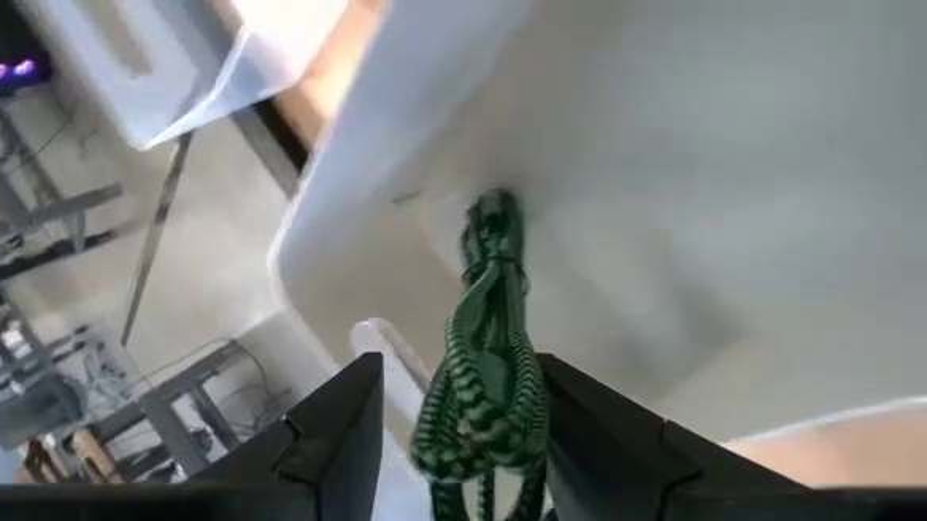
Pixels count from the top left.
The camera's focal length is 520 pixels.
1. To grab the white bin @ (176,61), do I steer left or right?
My answer: left.
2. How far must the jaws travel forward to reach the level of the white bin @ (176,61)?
Estimated 16.4 centimetres.
